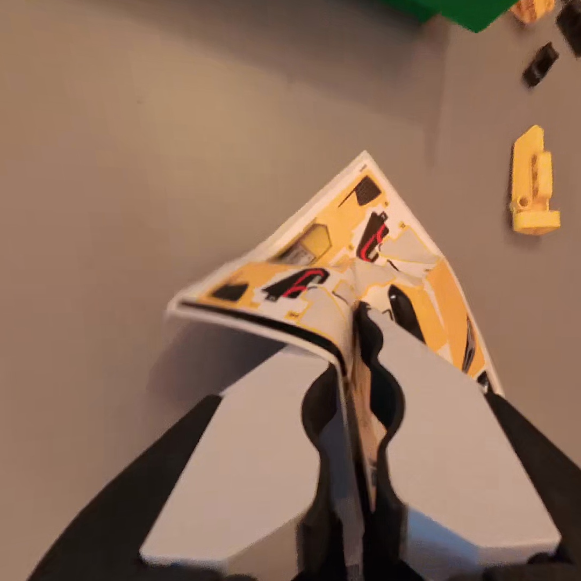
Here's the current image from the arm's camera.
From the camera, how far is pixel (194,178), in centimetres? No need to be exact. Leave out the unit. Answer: 17
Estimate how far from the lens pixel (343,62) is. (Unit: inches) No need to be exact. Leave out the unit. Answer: 7
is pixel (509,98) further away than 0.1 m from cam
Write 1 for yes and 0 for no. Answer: 1
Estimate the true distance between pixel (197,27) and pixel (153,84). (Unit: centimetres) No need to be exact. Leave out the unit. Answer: 3
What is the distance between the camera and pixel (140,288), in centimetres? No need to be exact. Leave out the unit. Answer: 16
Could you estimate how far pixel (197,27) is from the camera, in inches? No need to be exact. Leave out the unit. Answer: 7
